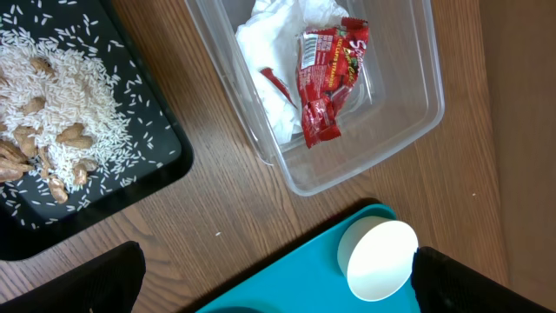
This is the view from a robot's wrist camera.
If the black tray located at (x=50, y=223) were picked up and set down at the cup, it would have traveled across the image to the right.
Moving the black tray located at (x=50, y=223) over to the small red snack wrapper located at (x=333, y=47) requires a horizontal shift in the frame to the right.
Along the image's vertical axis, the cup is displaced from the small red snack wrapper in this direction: down.
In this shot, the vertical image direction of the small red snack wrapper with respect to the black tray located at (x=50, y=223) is up.
